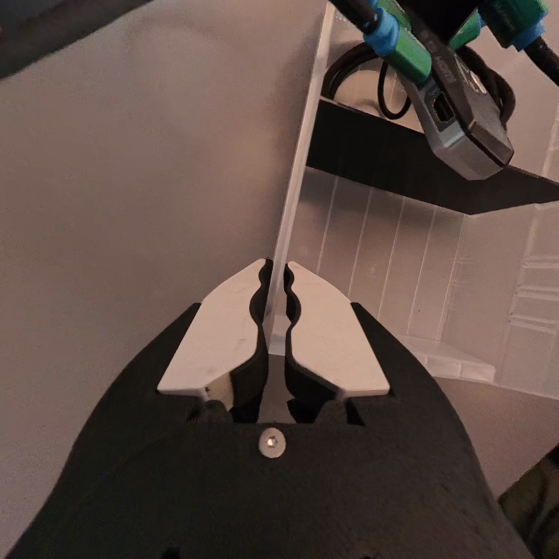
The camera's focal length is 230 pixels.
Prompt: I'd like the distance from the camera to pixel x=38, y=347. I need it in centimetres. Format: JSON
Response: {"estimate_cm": 17.7}

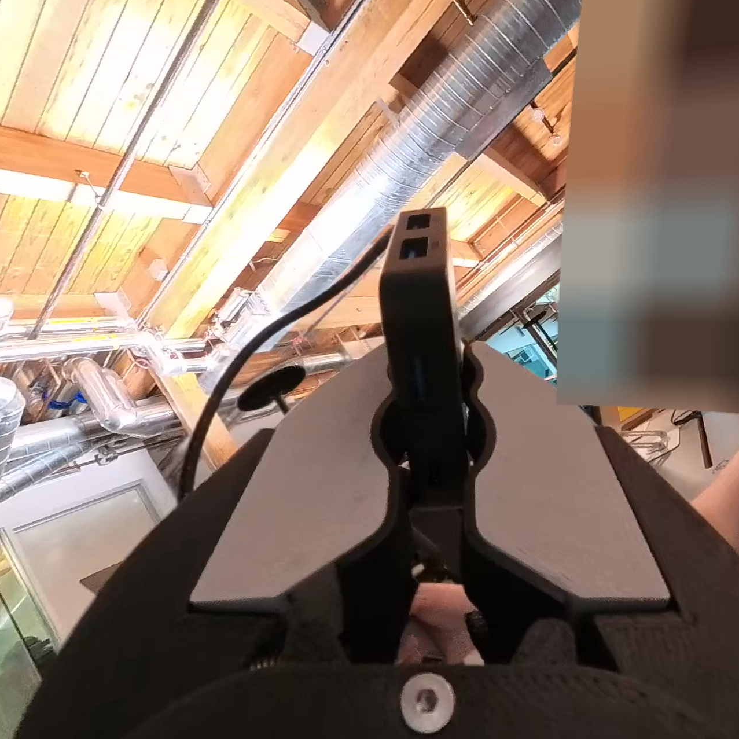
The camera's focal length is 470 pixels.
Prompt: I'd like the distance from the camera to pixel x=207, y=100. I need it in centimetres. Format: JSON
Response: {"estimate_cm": 285.3}

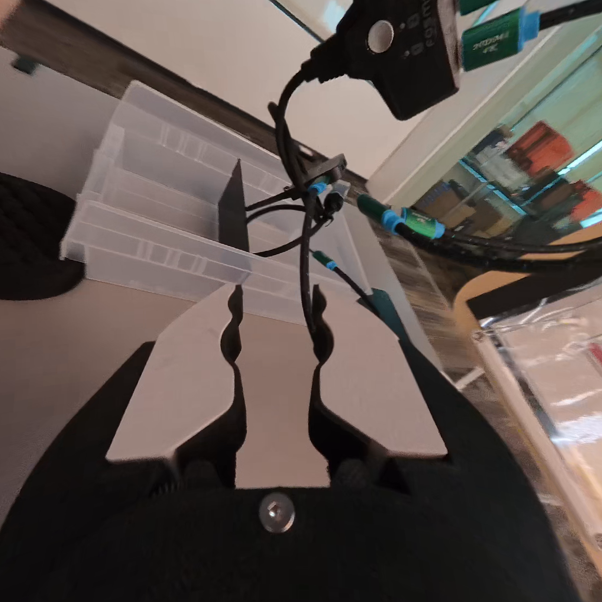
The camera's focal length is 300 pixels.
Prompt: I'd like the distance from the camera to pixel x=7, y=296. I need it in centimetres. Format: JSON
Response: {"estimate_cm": 21.5}

